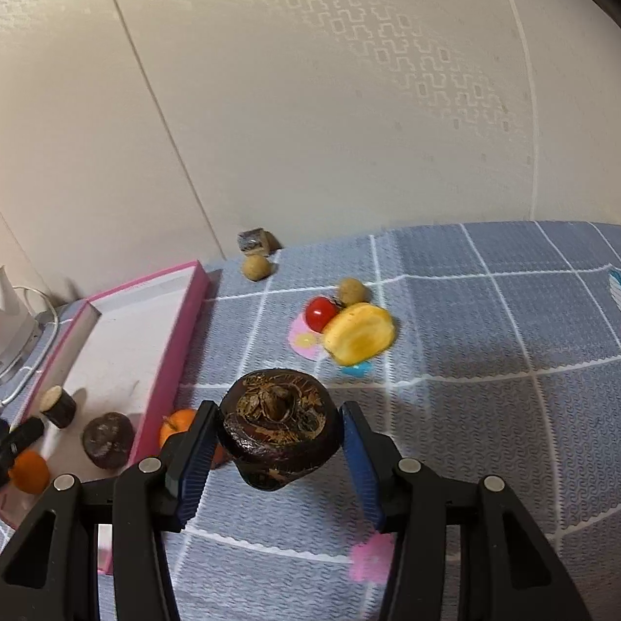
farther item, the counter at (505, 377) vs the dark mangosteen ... The counter.
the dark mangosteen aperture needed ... 4.4 cm.
